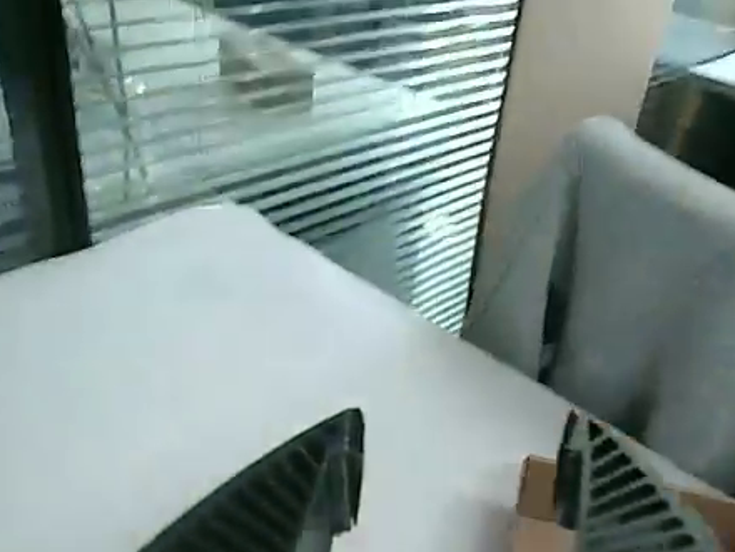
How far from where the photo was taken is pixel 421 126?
125.0 centimetres

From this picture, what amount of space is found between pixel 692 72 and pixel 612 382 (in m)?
1.299

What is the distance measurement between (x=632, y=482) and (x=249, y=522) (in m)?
0.055

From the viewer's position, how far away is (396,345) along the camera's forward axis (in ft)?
2.215

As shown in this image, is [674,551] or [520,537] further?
[520,537]

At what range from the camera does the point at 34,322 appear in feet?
2.205

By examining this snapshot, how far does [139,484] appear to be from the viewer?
0.515 meters

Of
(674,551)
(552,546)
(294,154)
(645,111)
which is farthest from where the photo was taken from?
(645,111)

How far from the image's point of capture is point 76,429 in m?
0.559

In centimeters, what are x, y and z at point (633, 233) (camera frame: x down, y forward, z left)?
(-3.2, 55.5, -19.9)

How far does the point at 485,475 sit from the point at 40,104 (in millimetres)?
591

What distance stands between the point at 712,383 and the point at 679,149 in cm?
154.3

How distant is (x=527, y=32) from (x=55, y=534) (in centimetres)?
98.3

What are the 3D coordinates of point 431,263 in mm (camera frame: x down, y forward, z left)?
(-24, 1413, -121)

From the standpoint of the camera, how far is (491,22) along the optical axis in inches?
49.66

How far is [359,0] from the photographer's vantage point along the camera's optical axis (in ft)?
3.513

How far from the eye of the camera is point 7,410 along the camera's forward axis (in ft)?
1.876

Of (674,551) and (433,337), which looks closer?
(674,551)

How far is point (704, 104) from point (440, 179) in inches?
35.92

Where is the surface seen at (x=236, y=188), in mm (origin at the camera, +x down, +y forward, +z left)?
(-120, 1056, 179)

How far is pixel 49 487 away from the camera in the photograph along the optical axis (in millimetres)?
507

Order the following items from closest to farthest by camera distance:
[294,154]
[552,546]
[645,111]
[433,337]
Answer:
[552,546] < [433,337] < [294,154] < [645,111]

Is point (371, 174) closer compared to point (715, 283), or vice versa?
point (715, 283)
